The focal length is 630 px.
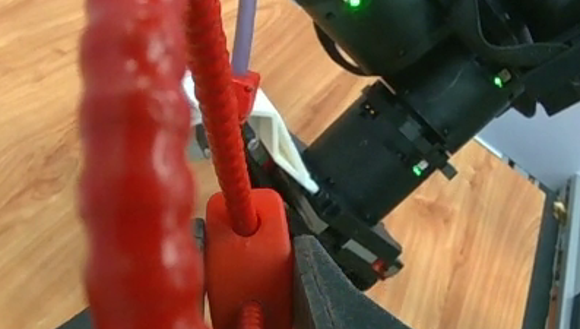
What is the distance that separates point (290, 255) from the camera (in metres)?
0.13

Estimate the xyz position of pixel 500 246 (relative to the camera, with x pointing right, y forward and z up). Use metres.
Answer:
(0.200, 0.614, -0.078)

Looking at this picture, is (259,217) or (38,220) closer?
(259,217)

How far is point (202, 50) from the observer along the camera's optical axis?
0.271 feet

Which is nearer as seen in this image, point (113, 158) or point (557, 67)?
point (113, 158)

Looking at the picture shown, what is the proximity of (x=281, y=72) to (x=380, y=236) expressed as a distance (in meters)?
0.33

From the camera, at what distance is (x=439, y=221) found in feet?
1.94

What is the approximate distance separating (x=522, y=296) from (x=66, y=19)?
0.47 meters

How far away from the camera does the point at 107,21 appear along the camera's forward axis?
5.1cm

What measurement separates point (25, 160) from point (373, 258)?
23.8 cm

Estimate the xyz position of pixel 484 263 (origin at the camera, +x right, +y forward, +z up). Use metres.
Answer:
(0.176, 0.585, -0.091)

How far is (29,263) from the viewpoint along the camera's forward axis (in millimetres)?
368

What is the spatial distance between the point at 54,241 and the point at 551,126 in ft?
2.02

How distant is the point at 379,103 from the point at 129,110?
0.28 meters

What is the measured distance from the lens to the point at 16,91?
44.5 cm

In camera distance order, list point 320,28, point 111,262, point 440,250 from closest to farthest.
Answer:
point 111,262 < point 320,28 < point 440,250

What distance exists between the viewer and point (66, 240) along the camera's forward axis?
15.33 inches

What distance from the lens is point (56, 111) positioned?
1.483 ft

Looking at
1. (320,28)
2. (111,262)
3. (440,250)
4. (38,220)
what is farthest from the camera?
(440,250)

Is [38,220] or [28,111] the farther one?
[28,111]

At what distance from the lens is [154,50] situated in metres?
0.05

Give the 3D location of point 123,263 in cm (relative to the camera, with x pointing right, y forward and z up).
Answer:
(-1.3, 4.8, -0.8)

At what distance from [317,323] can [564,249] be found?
0.66 meters
